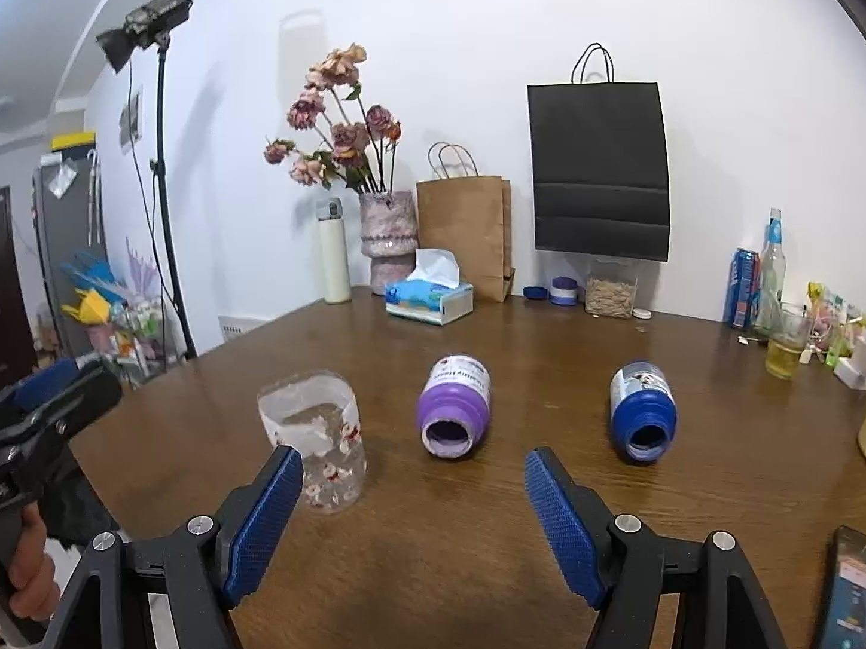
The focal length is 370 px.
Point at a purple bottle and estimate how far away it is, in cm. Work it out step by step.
Location: (454, 400)
Opposite edges: (418, 405), (489, 408)
Size in pixels = √((489 − 418)² + (408 − 405)²) = 71 px
Physical size ≈ 6.0 cm
Depth = focal length × physical size / size in pixels = 370 × 6.0 / 71 = 31.3 cm
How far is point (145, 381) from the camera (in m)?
1.58
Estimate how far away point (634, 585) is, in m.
0.05
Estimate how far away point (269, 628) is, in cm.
16.4
